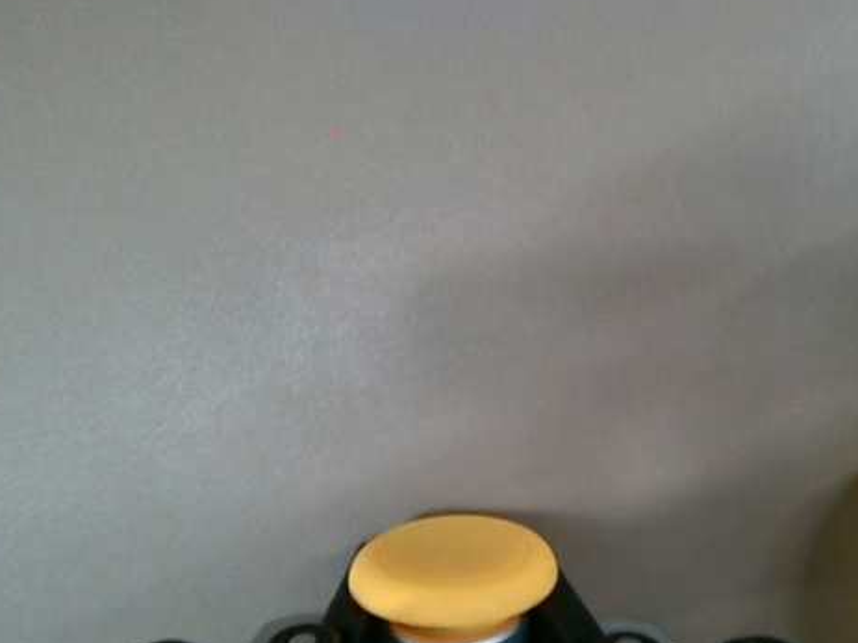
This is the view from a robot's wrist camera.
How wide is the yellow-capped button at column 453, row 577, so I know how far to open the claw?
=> 1.4 inches
